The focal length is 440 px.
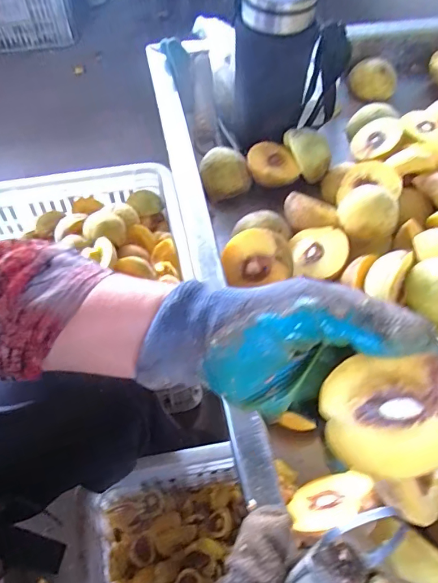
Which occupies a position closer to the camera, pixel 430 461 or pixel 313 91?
pixel 430 461

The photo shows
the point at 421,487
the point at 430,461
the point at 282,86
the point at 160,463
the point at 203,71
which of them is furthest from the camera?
the point at 203,71

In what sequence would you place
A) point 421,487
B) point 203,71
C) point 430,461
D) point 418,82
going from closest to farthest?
1. point 430,461
2. point 421,487
3. point 203,71
4. point 418,82

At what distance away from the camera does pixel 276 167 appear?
532 mm

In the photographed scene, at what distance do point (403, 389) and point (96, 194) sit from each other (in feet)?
2.258

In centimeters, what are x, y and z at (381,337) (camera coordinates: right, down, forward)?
(7.2, 2.1, 19.7)

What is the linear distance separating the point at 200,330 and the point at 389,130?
462 mm

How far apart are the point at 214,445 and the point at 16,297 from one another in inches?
12.75

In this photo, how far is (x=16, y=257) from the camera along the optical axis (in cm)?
25.3

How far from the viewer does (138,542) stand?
1.650ft

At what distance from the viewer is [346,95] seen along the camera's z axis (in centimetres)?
69.6

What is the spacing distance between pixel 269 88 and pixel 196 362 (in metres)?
0.415

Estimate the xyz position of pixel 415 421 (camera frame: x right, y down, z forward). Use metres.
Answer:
(0.091, 0.061, 0.201)

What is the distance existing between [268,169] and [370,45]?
0.318m

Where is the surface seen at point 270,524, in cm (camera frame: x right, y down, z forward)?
(2.3, 10.5, 18.9)

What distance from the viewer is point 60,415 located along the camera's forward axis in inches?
13.56

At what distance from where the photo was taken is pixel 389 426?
0.205 m

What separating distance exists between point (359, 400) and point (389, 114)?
0.497m

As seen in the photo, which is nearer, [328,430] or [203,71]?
[328,430]

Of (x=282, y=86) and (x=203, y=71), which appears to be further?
(x=203, y=71)

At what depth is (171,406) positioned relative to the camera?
77.5cm

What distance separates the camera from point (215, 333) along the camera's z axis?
0.228 meters

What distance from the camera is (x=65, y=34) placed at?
151.8 cm
